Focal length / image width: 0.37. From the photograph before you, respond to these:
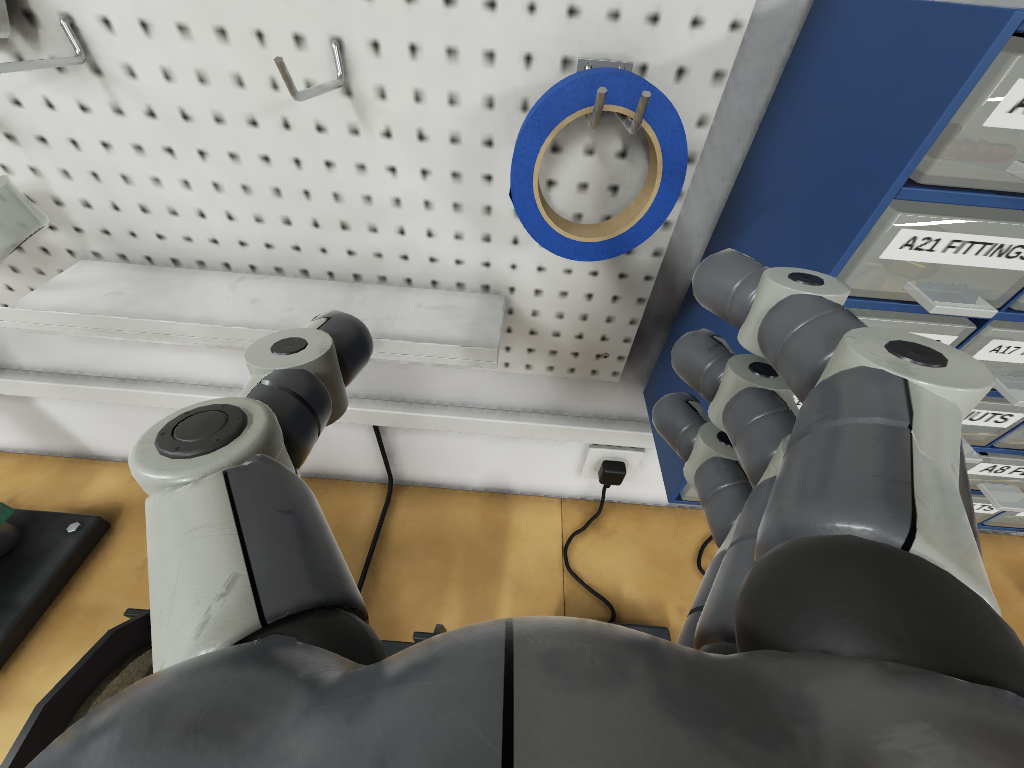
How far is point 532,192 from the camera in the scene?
0.270m

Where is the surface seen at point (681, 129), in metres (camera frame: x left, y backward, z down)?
(-0.101, -0.241, -0.151)

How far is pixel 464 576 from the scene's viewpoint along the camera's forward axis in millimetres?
622

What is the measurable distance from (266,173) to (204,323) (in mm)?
136

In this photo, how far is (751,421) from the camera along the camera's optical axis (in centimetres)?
11.7

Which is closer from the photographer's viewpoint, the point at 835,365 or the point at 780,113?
the point at 835,365

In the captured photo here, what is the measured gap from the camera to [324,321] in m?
0.143

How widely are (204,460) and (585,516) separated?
0.679 metres

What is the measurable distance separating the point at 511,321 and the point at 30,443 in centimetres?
89.8

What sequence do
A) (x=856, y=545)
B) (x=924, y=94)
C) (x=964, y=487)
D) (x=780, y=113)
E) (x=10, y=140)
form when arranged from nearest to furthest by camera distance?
1. (x=856, y=545)
2. (x=964, y=487)
3. (x=924, y=94)
4. (x=780, y=113)
5. (x=10, y=140)

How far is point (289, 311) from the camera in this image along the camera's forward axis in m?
0.363

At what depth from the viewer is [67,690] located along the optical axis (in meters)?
0.320

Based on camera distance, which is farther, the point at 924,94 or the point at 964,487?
the point at 924,94

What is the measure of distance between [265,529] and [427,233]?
0.329 meters

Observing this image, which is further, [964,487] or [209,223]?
[209,223]

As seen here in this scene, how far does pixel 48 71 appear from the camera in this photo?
28.9 centimetres

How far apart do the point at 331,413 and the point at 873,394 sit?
0.139 m

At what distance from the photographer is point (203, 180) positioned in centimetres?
33.8

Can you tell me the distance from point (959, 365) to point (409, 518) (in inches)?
27.38

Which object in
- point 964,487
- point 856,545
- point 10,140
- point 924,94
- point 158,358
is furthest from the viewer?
point 158,358

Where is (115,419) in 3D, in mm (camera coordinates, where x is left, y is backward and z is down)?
(624, -637, 56)

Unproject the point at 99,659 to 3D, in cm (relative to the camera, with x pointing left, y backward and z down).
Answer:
(35.1, -34.5, 23.5)

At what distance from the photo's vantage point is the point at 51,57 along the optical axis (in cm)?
28.2
